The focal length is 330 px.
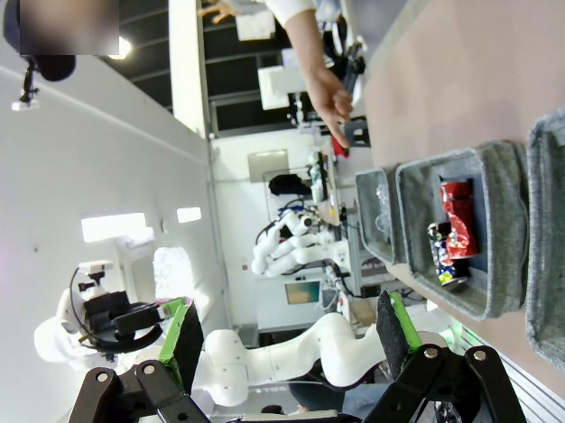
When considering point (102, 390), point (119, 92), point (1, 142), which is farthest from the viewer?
point (119, 92)

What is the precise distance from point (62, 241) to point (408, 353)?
2276 mm

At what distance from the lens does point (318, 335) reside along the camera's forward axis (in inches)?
36.12

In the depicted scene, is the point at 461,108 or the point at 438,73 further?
the point at 438,73

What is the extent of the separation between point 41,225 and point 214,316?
3605mm

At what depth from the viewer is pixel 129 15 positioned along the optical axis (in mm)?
5003

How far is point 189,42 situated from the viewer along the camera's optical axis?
5351 millimetres

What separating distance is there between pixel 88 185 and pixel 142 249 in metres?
0.912

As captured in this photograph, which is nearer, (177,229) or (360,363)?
(360,363)

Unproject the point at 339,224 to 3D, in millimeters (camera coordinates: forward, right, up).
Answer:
(2240, 392, -86)

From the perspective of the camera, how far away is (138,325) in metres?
0.421

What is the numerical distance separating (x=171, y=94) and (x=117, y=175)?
10.359 feet

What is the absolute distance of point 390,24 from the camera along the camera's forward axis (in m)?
1.398

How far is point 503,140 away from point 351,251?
187.2 cm

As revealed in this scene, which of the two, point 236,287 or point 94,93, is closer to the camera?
point 94,93

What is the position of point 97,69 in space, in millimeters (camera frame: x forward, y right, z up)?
(2453, -1644, 1281)

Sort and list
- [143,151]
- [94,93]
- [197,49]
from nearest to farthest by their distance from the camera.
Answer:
[94,93]
[143,151]
[197,49]

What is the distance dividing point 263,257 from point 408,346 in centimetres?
258.2

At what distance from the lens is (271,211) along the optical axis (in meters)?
5.856

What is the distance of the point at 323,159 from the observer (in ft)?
7.742

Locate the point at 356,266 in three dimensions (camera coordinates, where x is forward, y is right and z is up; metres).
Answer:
(2.221, 0.507, -0.377)

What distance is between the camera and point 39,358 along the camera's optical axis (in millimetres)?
1344

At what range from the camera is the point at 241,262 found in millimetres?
5816
